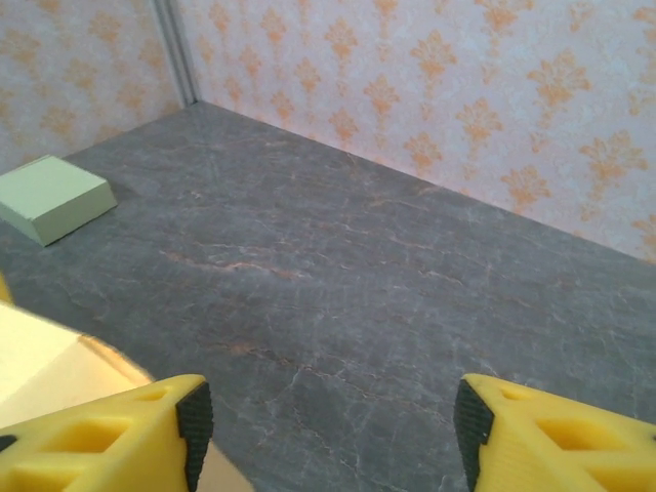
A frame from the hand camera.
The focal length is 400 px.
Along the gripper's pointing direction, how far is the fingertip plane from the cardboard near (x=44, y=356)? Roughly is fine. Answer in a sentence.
The axial distance from the jaws to the cardboard near (x=44, y=356) is 45 mm.
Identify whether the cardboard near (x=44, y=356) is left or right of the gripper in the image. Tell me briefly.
Measured against the claw, the cardboard near (x=44, y=356) lies left.
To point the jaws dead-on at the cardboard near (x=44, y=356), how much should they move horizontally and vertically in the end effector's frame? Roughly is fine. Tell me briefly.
It's 107 mm to the left and 29 mm down.
